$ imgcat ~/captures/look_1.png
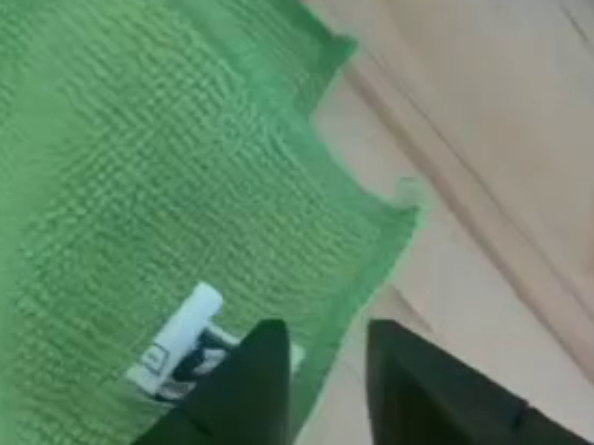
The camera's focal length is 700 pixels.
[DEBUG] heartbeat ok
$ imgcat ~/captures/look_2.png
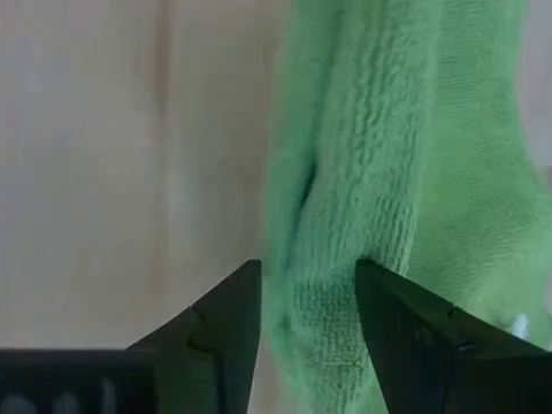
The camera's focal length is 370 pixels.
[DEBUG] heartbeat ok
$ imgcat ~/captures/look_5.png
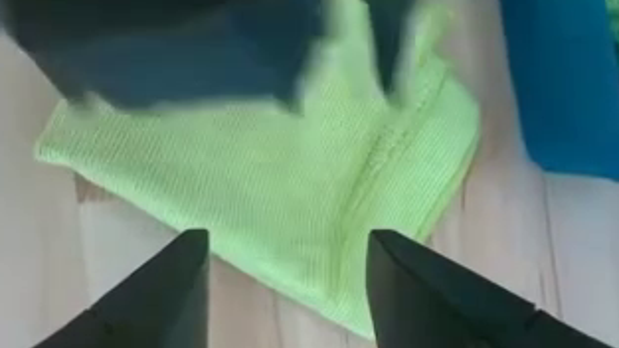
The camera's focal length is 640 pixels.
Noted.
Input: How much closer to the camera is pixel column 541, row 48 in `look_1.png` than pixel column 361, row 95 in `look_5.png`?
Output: 117 millimeters
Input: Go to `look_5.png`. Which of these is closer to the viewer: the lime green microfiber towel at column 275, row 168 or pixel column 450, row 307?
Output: pixel column 450, row 307
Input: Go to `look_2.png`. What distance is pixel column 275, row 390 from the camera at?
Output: about 145 millimeters
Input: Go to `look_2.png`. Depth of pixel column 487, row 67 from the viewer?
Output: about 155 millimeters
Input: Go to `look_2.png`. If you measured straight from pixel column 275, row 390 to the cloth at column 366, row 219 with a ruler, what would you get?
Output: about 84 millimeters
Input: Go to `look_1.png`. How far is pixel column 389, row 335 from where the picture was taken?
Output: about 98 millimeters
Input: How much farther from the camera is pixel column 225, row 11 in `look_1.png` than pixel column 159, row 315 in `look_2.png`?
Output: 29 millimeters
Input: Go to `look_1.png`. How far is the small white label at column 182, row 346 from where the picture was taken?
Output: about 150 millimeters
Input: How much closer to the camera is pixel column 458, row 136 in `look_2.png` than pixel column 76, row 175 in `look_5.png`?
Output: 99 millimeters
